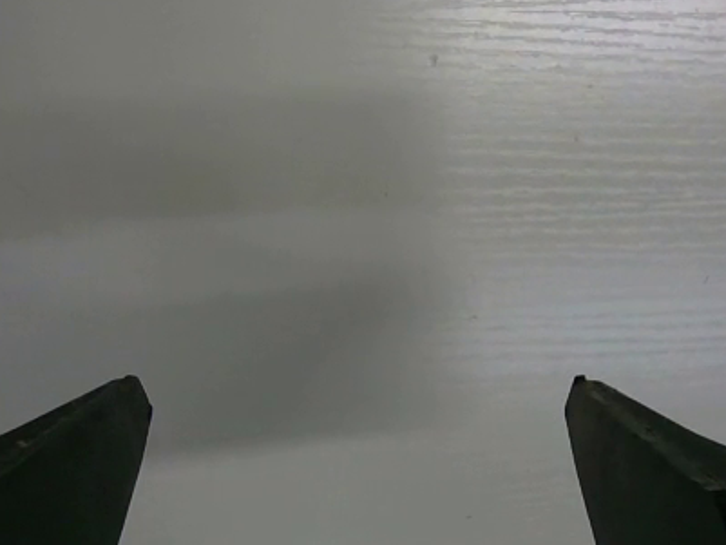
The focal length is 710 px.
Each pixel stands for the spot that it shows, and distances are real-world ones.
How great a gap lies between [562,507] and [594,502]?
10.9cm

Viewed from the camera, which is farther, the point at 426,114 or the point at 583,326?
the point at 583,326

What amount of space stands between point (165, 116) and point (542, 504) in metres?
0.167

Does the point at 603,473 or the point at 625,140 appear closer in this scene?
the point at 603,473

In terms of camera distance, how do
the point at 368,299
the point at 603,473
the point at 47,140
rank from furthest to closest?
the point at 368,299, the point at 47,140, the point at 603,473

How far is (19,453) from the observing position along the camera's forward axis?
10.3cm

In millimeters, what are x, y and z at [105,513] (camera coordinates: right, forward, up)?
(-47, 130, -44)

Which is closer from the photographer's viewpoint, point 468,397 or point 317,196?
point 317,196

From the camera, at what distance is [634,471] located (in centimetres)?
11.0

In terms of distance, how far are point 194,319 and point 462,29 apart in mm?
104

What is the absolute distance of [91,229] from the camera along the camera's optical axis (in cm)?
18.8

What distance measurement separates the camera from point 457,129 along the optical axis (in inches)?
7.30

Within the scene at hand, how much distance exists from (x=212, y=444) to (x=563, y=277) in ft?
0.378

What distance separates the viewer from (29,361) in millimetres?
199

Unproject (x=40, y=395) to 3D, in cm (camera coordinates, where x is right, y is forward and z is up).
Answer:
(-9.2, 20.3, -3.5)

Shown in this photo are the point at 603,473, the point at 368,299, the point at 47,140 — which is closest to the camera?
the point at 603,473

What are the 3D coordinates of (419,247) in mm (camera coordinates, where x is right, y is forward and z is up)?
(16, 196, 7)

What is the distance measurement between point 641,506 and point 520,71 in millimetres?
115

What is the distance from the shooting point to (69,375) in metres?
0.202

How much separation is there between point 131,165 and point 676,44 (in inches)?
5.62

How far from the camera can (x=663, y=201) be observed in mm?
197

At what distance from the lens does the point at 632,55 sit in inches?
7.17

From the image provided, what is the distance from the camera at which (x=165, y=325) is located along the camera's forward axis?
0.198 m
